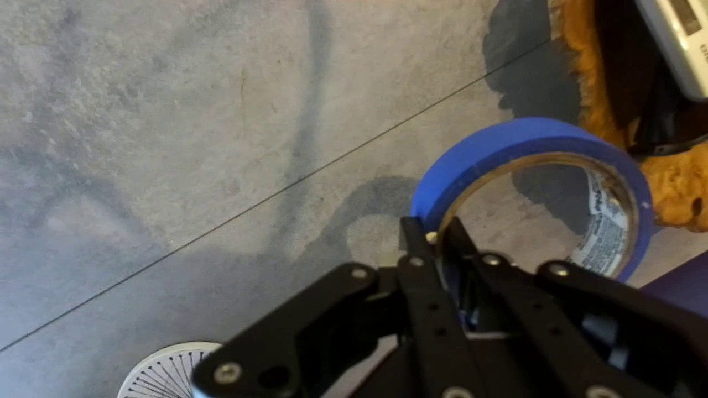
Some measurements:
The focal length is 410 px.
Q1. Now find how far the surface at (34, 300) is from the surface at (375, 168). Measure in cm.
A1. That's roughly 22.5cm.

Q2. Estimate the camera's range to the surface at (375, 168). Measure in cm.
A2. Roughly 25.9cm.

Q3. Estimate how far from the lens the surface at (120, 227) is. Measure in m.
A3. Estimated at 0.243m.

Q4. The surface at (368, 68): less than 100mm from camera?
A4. no

